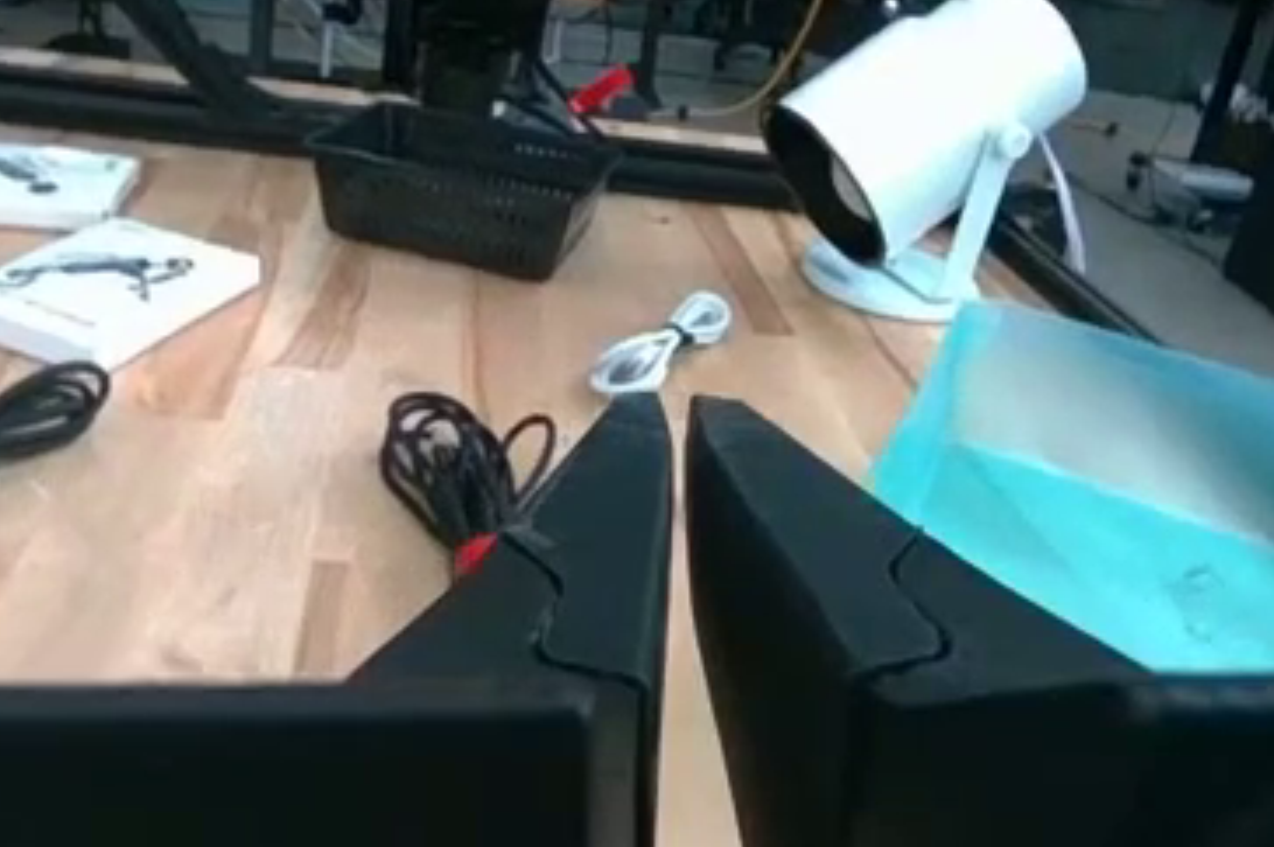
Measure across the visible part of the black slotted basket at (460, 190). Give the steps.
Physical size ≈ 14.7 cm
Edge pixels: (316, 164), (588, 214)
Apparent size = √((588 - 316)² + (214 - 164)²) = 277 px
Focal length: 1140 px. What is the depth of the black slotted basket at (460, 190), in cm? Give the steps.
Depth = focal length · physical size / apparent size = 1140 · 14.7 / 277 = 60.5 cm
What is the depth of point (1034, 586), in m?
0.416
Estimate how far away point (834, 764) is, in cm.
6.6
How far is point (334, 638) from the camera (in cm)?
33.9
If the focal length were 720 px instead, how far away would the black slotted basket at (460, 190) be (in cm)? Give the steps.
Depth = focal length · physical size / apparent size = 720 · 14.7 / 277 = 38.2 cm
